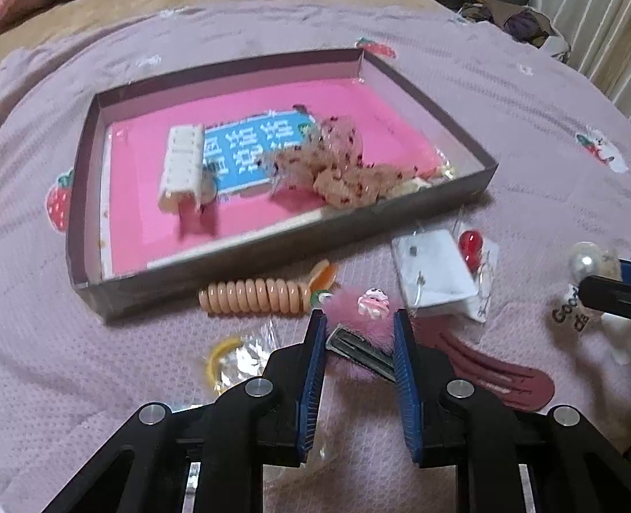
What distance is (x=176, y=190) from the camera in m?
0.200

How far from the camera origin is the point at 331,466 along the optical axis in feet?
0.503

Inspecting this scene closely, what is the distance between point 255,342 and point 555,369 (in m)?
0.193

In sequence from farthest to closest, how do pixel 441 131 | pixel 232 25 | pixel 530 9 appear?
pixel 530 9 → pixel 232 25 → pixel 441 131

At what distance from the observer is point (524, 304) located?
21.5 cm

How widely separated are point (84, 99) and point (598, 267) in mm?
486

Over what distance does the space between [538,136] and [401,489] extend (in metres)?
0.402

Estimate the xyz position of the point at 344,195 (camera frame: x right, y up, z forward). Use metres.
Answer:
(0.017, 0.037, 0.212)

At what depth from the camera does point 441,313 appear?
0.600 ft

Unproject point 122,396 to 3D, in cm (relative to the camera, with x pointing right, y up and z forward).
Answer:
(-10.8, -7.7, 16.3)

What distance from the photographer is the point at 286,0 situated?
566 millimetres

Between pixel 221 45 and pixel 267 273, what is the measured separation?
35.6cm

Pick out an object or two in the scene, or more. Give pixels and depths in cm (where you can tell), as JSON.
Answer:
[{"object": "white earring card", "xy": [435, 269], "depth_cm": 20.0}, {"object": "box", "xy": [90, 239], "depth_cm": 20.5}, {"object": "white comb-like clip", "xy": [181, 167], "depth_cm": 21.1}, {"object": "maroon flat clip", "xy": [495, 373], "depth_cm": 18.5}, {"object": "pink fluffy hair clip", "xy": [370, 308]}, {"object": "speckled scrunchie", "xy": [334, 171], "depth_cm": 23.9}]

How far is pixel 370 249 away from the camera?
23.0cm

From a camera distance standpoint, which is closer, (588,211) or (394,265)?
(394,265)

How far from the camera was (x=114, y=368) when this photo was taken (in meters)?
0.171

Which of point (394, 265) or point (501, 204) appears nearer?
point (394, 265)

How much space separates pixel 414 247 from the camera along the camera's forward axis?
0.713ft
